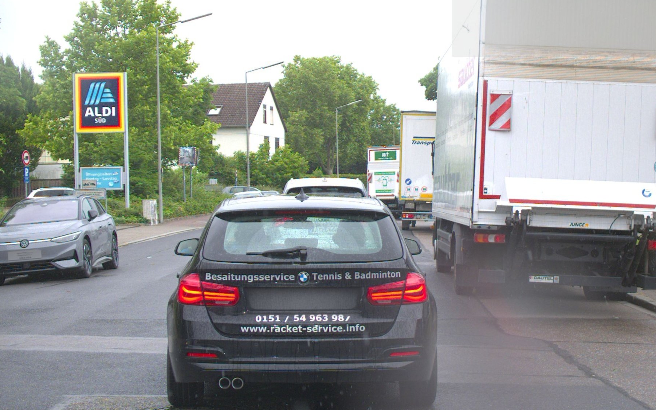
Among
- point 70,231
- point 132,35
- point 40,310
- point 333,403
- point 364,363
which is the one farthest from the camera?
point 132,35

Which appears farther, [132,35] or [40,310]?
[132,35]

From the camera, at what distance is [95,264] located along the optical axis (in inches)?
869

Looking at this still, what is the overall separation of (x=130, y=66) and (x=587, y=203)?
4924 cm

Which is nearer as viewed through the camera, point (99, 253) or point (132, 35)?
point (99, 253)

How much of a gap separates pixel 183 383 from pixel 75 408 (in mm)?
1496

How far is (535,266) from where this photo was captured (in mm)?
15296

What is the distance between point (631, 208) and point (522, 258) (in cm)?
216

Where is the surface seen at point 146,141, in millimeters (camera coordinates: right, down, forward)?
(-8681, -3005, 59604)

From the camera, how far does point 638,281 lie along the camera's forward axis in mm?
14850

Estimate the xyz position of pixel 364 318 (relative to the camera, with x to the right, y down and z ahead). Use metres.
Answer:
(0.21, 0.67, 7.43)

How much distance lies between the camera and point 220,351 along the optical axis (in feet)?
24.1

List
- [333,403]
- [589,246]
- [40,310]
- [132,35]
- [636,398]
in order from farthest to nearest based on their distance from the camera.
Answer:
[132,35], [589,246], [40,310], [636,398], [333,403]

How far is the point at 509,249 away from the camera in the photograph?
14.9 metres

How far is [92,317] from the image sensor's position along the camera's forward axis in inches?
578

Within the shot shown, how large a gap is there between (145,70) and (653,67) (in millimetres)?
48634

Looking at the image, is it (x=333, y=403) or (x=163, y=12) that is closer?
(x=333, y=403)

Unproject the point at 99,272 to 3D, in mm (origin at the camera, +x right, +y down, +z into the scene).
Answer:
(-4079, 1204, 22270)

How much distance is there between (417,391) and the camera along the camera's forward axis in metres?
7.43

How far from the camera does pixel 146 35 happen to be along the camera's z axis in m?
61.0

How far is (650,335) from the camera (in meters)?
13.3

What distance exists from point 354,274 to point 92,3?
5754 cm

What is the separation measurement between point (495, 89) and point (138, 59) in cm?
4601
